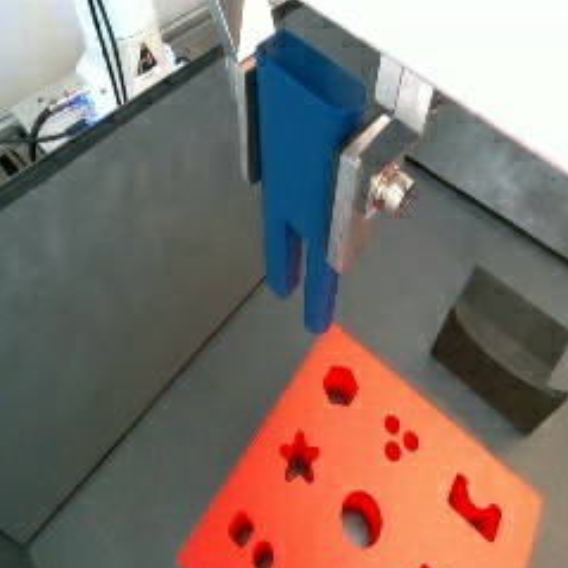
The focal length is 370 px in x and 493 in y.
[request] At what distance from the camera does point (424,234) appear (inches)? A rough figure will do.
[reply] 22
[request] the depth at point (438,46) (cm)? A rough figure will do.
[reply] 7
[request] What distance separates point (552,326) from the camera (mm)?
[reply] 440
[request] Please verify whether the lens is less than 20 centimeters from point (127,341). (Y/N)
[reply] N.
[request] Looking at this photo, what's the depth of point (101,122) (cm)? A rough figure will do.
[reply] 39
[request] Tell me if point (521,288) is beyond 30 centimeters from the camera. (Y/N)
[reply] Y.
